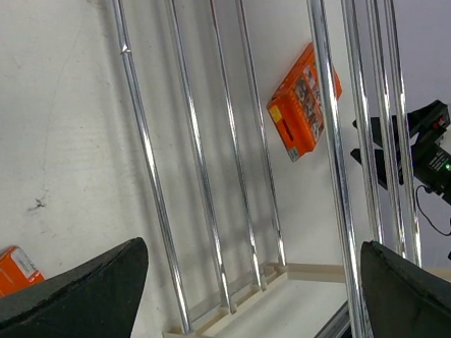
Q1. To look directly at the orange box at (294, 105), should a person sharing the camera's viewpoint turn right or left?
A: right B: left
A1. A

Q2. Which side of centre would the orange box at (294, 105) appear on in a copy of this photo wrongly mirrored left-to-right once, right or left?
A: left B: right
A2. A

